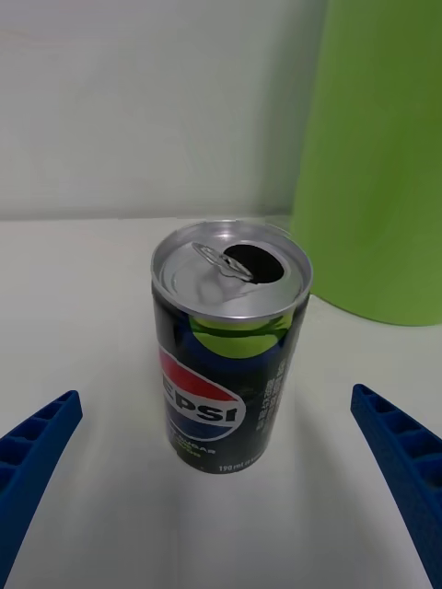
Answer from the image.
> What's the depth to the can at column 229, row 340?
I'd say 10.2 cm.
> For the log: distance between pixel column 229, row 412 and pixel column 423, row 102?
It's about 16.1 cm.
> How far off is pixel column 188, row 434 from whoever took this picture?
It's about 14.6 cm away.
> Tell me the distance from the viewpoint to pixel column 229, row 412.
Around 12.8 cm.
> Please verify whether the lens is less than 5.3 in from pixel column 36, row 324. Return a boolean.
False
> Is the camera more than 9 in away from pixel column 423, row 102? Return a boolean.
False
